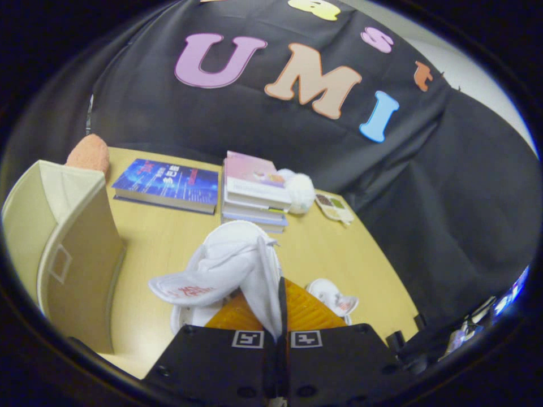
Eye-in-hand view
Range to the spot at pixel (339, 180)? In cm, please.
88.6 centimeters.
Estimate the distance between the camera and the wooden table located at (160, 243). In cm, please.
31.1 centimeters.
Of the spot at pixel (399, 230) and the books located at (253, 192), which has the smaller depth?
The books located at (253, 192).
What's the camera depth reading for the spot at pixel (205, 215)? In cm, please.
42.9 centimeters.
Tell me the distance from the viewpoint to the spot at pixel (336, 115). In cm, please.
68.0 centimeters.
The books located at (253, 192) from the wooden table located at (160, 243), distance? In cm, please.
23.9 centimeters.
